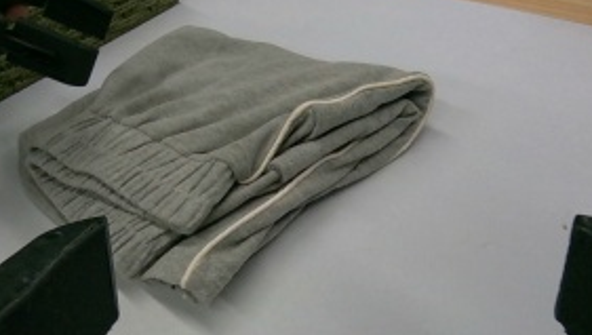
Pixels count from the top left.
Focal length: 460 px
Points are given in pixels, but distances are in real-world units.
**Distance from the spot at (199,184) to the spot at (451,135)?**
The distance of the spot at (451,135) from the spot at (199,184) is about 15.4 cm.

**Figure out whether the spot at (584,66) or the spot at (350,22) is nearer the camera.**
Of the spot at (584,66) and the spot at (350,22), the one nearer the lens is the spot at (584,66).

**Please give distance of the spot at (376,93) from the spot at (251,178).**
The distance of the spot at (376,93) from the spot at (251,178) is about 8.2 cm.

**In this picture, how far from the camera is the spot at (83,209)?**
The distance from the camera to the spot at (83,209) is 25.4 cm.

